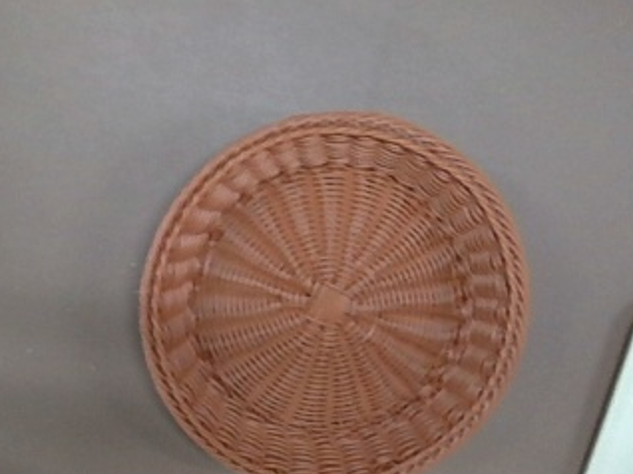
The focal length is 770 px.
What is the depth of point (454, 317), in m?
0.625
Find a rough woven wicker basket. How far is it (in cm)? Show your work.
Pixel: (337, 283)
Edges: (142, 303), (526, 303)
Span in pixels = 526 - 142 = 384 px
Actual span ≈ 28.9 cm
Distance from the camera = focal length · actual span / span in pixels = 770 · 28.9 / 384 = 58.0 cm
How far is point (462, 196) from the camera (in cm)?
57.3
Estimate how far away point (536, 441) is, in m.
0.672
